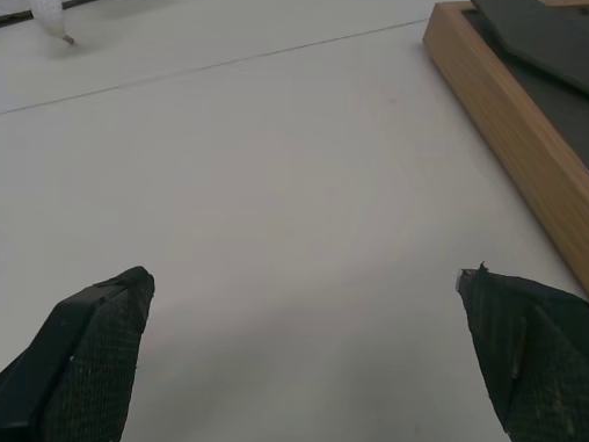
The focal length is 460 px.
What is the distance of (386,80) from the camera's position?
0.243 m

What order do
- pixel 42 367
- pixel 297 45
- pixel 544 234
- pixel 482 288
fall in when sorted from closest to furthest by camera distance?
pixel 42 367 < pixel 482 288 < pixel 544 234 < pixel 297 45

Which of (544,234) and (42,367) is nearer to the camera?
(42,367)

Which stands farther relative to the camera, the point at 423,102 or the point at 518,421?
the point at 423,102

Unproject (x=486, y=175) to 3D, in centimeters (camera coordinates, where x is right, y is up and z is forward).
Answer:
(8.3, 1.9, 20.4)

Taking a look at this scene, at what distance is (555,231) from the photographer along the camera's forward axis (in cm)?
17.3

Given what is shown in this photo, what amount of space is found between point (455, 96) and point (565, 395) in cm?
19.6

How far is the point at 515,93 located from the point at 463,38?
0.043 m

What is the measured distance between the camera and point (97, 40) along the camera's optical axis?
246mm

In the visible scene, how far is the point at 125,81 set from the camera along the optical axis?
22.4 centimetres

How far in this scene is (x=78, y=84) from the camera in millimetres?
220

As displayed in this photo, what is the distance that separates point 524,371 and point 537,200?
0.122m

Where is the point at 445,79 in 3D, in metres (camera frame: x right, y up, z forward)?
(0.078, 0.074, 0.246)

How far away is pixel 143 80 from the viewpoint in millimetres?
226

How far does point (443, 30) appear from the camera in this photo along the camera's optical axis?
0.776 feet

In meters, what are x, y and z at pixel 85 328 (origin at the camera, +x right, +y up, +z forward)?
(-0.032, -0.016, 0.067)

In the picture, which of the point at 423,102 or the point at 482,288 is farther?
the point at 423,102

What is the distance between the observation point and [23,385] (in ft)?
0.188

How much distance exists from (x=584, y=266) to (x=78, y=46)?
0.253 metres

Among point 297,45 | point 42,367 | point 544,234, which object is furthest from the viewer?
point 297,45

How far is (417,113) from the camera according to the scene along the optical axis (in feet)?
0.748

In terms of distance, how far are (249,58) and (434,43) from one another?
0.096m
